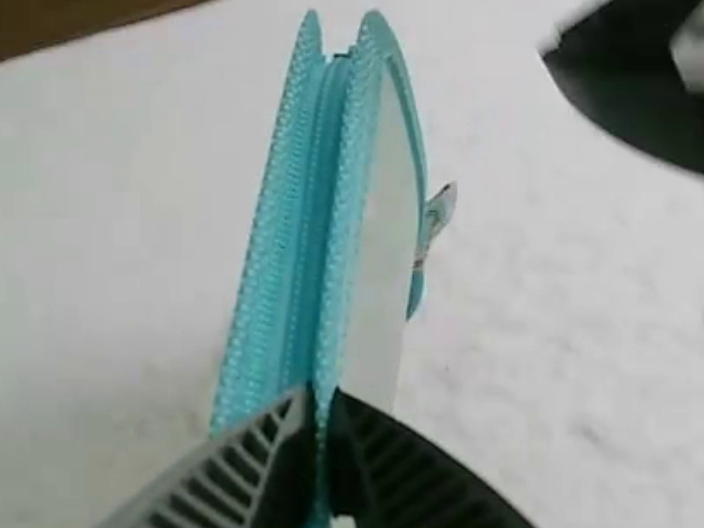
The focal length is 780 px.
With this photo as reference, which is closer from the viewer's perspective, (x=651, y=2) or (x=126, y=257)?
(x=651, y=2)

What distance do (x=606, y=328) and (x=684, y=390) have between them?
40 millimetres

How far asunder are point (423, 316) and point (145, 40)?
226mm

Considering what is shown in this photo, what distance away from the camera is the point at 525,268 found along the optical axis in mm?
365

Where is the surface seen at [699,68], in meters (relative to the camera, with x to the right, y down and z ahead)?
(0.075, -0.043, 0.170)

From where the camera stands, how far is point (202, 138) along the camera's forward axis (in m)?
0.402

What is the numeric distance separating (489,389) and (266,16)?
0.812 ft

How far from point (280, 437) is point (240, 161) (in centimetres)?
28.9

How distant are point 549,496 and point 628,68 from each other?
0.184m

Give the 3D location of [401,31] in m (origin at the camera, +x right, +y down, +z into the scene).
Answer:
(0.028, -0.131, 0.439)

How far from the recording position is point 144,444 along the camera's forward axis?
0.323 meters

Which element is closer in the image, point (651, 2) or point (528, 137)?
point (651, 2)

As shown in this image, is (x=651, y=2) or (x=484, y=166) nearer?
(x=651, y=2)

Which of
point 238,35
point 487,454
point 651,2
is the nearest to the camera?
point 651,2

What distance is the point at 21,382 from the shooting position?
0.338m

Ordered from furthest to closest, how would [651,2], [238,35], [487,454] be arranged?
[238,35] → [487,454] → [651,2]

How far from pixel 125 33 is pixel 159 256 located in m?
0.149

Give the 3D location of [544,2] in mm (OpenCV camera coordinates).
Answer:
(111, -151, 451)

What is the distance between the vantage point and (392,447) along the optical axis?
0.400 ft

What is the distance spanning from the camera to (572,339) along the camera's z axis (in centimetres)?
34.7

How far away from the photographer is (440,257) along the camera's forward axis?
36.7 cm

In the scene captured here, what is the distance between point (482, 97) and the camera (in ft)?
1.362

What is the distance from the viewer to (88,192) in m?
0.386
